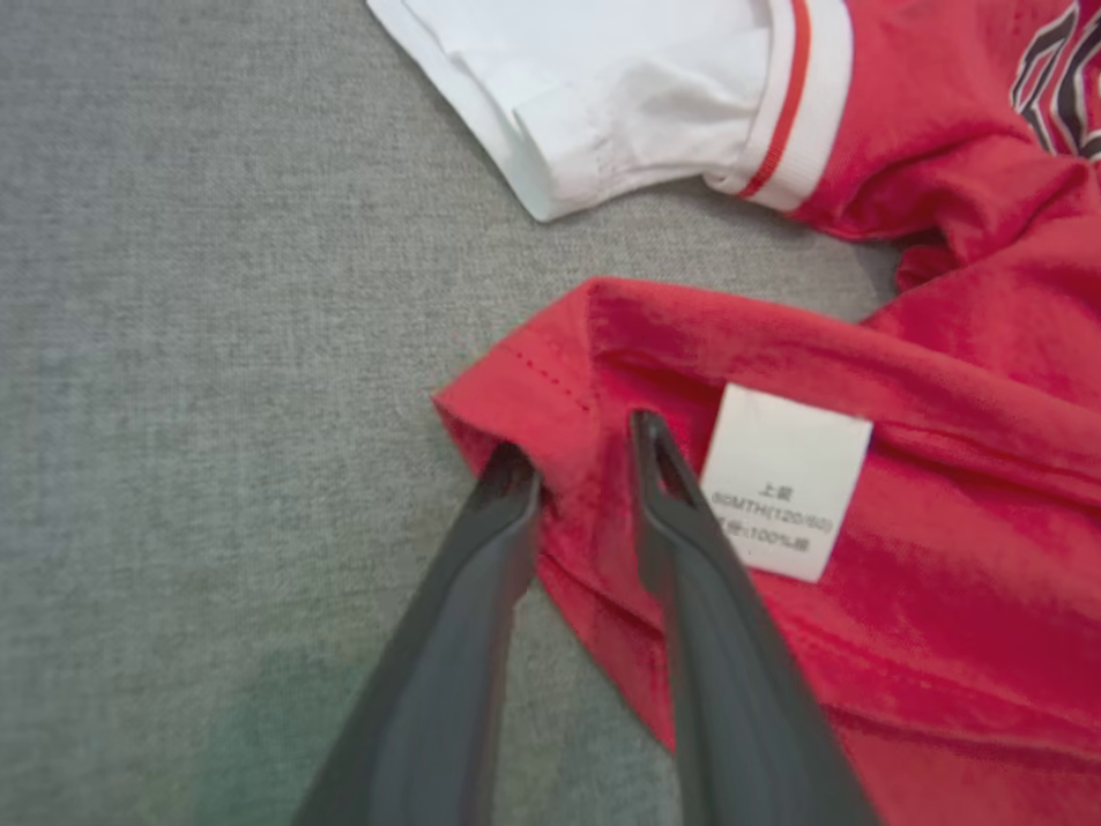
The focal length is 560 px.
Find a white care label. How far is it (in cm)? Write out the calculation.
Pixel: (782, 478)
Opposite edges: (703, 464), (848, 504)
Span in pixels = sqrt((848 - 703)^2 + (504 - 464)^2) = 150 px
True span ≈ 2.7 cm
Depth = focal length * true span / span in pixels = 560 * 2.7 / 150 = 10.1 cm
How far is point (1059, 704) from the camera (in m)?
0.10
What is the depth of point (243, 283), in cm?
10.3
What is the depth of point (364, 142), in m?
0.12
